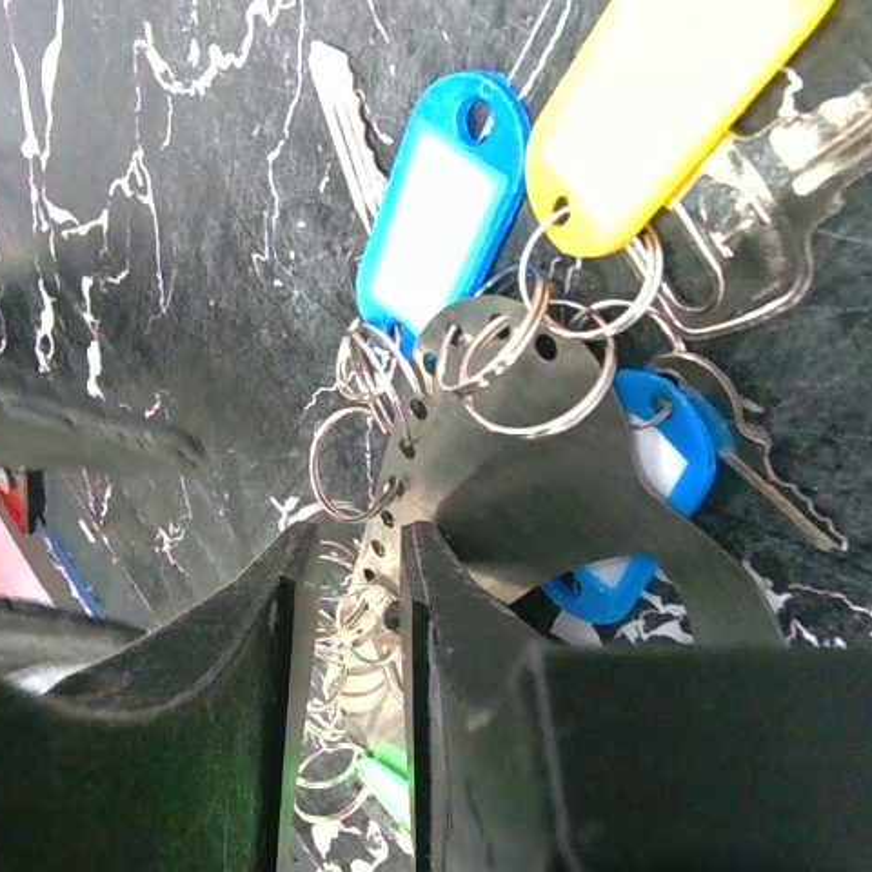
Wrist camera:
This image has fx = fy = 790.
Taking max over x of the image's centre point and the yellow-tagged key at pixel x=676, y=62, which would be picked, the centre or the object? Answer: the object
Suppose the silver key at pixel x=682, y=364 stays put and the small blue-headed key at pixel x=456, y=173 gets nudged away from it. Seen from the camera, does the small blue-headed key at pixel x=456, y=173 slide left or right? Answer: left
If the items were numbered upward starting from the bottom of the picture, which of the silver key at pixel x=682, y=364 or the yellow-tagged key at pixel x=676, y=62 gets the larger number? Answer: the yellow-tagged key
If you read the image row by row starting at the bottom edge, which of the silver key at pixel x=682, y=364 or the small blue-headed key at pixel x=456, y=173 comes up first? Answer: the silver key
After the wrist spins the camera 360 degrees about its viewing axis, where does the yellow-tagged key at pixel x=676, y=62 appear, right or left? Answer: right
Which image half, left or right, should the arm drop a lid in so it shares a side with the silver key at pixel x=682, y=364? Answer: right
